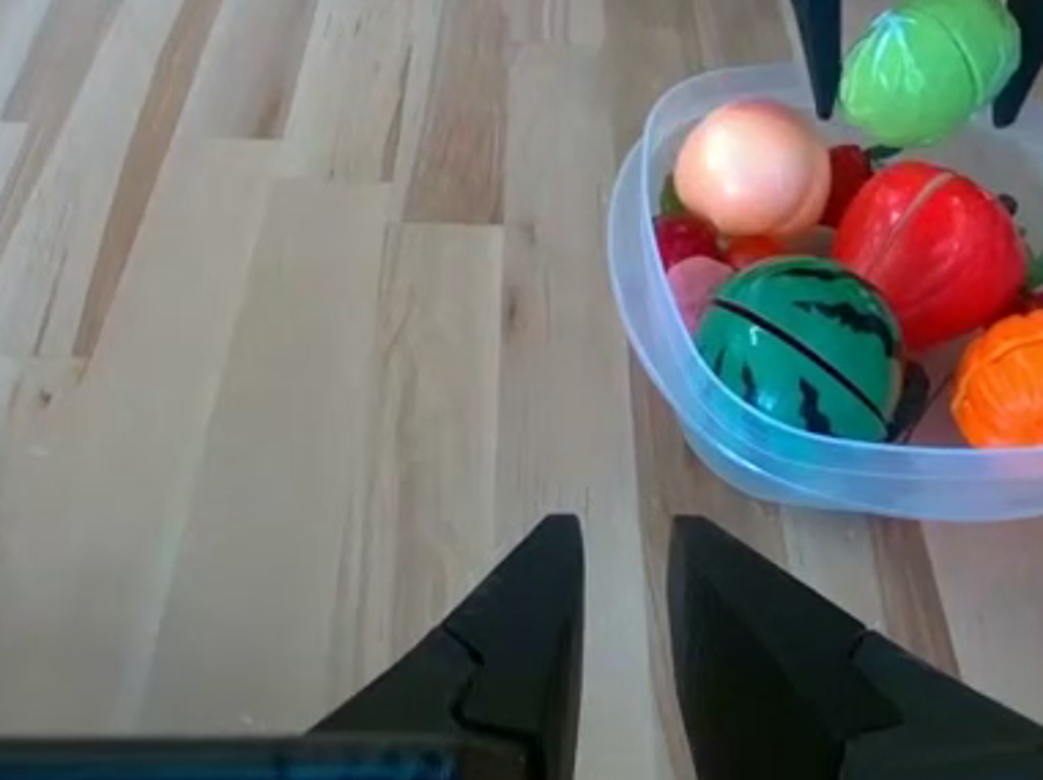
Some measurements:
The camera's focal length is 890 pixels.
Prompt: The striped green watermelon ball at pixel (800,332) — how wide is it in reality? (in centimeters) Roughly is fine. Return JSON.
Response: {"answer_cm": 6}

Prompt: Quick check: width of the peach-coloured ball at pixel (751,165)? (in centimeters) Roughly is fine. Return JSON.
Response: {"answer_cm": 5}

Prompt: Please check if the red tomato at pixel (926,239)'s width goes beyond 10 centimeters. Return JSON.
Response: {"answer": false}

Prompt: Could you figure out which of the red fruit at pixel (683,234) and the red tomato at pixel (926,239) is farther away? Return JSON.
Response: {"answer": "red fruit"}

